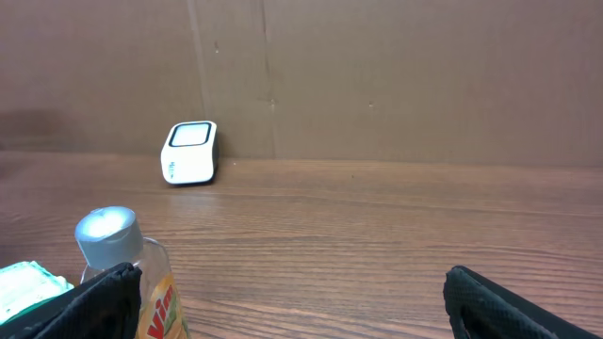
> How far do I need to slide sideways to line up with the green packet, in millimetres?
Left 262 mm.
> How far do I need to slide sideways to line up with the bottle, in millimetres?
Left 103 mm.
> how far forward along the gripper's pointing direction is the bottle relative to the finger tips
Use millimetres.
62 mm.
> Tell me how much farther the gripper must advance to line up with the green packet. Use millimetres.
147 mm.
